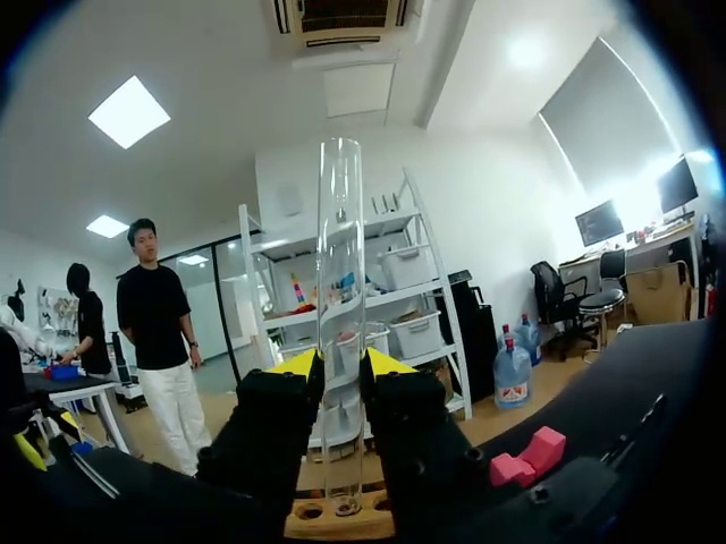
Query: Taking depth into account, what's the distance between the surface at (293, 127) and the surface at (217, 383) in feet? Tell me briefly.
Result: Roughly 12 feet in a straight line.
Query: I want to know how far the surface at (422, 156) is from the camera. (in feet) Tell me briefly.
Result: Looks like 7 feet.
Query: Can you tell how far the surface at (217, 383) is from the camera in feet? Tell me briefly.
Result: Close to 10 feet.
Query: Looking at this photo, what's the depth of the surface at (495, 224) in feet? Tell me briefly.
Result: The camera is 6 feet from the surface at (495, 224).
Query: Say which is more distant from the camera: the surface at (508, 390) or the surface at (293, 127). Tell me briefly.
Result: I think the surface at (293, 127).
Query: Of the surface at (481, 433) and the surface at (379, 381), which sits deeper in the scene? Tell me briefly.
Result: The surface at (481, 433) is the more distant one.
Query: Between the surface at (422, 156) and the surface at (379, 381), how far is it in feet? Tell me briefly.
Result: Around 8 feet, point to point.
